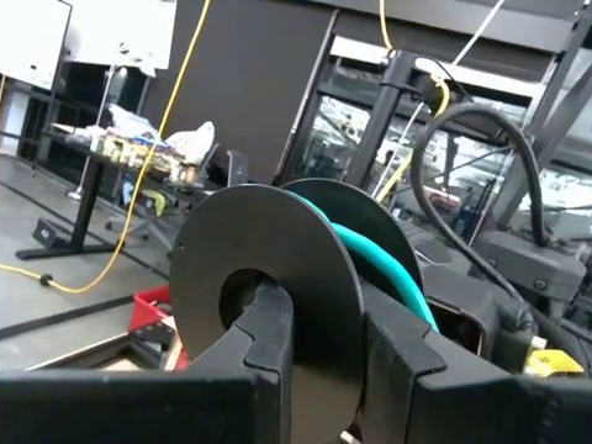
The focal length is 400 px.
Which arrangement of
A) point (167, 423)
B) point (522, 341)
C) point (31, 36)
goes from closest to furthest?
point (167, 423) < point (522, 341) < point (31, 36)

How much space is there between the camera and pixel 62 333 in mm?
1777

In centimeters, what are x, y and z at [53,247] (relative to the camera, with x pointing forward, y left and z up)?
(259.4, 164.2, -17.1)

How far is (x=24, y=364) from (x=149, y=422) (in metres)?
1.883

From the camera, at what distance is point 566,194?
3.238m

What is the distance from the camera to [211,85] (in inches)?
135.07

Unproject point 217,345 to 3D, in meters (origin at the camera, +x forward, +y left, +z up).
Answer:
(0.066, 0.013, -0.021)

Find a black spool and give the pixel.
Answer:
(257, 278)

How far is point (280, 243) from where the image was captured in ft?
0.322

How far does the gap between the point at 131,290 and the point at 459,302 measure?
2580 millimetres

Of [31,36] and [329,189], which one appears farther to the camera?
[31,36]

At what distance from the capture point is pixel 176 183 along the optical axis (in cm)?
206.7

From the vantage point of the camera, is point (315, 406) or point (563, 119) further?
point (563, 119)

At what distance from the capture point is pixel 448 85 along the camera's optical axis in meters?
0.957

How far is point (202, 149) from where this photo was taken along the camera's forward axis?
3164 mm

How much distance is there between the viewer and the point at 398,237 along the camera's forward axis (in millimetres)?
123

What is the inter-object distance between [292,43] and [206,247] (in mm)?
3440

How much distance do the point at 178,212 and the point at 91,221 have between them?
770 mm
